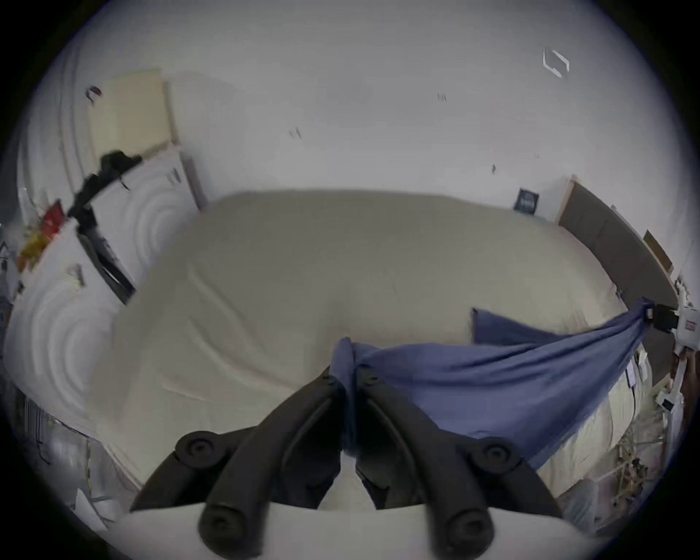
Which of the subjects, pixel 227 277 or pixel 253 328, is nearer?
pixel 253 328

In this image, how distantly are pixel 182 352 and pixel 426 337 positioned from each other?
51.0 cm

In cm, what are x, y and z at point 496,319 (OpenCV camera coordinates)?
(31.5, 8.3, 37.1)

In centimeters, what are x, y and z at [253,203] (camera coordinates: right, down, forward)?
(-41.8, -33.2, 79.0)

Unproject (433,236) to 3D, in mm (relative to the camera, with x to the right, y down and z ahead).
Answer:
(262, -141, 613)

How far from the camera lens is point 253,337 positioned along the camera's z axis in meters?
0.367

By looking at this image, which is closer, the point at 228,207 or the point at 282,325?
the point at 282,325

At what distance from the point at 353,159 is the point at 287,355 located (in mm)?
864

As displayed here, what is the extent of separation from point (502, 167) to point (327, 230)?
95.7cm

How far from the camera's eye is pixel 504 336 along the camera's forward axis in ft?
1.100

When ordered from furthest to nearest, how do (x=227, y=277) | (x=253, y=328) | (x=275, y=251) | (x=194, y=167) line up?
(x=194, y=167)
(x=275, y=251)
(x=227, y=277)
(x=253, y=328)

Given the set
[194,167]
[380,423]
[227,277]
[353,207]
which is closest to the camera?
[380,423]

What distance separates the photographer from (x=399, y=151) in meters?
0.799

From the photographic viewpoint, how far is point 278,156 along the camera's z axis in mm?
837

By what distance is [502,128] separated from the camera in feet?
2.035

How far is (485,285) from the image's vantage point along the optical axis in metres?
0.462

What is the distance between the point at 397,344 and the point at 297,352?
0.182 meters

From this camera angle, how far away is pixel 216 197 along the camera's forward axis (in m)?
0.986

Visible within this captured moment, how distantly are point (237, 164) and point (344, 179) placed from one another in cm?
56.9

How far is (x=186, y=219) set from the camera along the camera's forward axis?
2.636ft

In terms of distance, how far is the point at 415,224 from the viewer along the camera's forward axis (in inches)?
25.97

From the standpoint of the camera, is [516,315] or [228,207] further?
[228,207]

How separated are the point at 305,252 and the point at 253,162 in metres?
0.708
